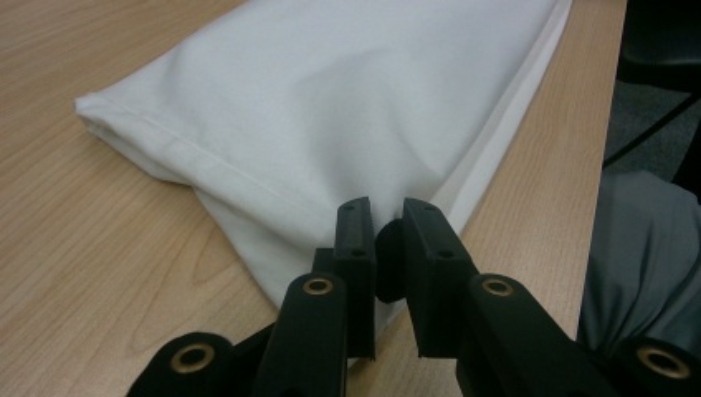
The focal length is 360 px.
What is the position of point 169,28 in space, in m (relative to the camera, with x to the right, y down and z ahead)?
(-0.124, -0.116, 0.243)

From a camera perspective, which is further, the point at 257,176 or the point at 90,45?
the point at 90,45

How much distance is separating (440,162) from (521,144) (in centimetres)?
5.4

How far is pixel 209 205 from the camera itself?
5.41 inches

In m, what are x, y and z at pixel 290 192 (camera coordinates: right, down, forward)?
(-0.022, -0.002, 0.132)

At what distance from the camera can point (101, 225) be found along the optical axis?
14.4 centimetres

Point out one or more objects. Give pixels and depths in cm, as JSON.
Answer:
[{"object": "white fabric", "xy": [331, 108], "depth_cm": 16.6}]

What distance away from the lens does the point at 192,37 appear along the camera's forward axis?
7.74 inches

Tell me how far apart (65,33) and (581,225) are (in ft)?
1.058

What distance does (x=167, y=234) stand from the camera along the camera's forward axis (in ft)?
0.469

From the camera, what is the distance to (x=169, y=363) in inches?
2.12

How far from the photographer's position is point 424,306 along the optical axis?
0.074m

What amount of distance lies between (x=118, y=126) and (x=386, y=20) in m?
0.160

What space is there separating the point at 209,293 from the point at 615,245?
29.3 centimetres

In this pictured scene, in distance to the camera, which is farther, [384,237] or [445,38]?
[445,38]

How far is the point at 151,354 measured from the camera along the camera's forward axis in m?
0.115

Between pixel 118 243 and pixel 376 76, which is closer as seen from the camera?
pixel 118 243

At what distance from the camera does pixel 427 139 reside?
6.39 inches
